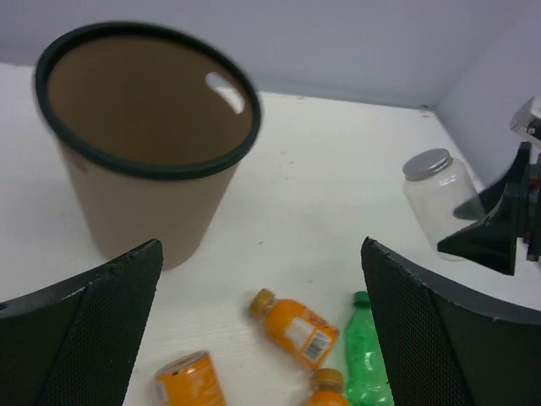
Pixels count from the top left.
From the end effector fingertips to the labelled orange bottle at (297, 329) it is 292 mm.
For the fingertips to be even with the green cap at (361, 300), the arm must advance 140 mm.
Measured sideways from the fingers, the position of the green cap at (361, 300) is 137 mm to the right.
Relative to the jaws, the side-to-side position of the green bottle at (367, 388) is 124 mm to the right.
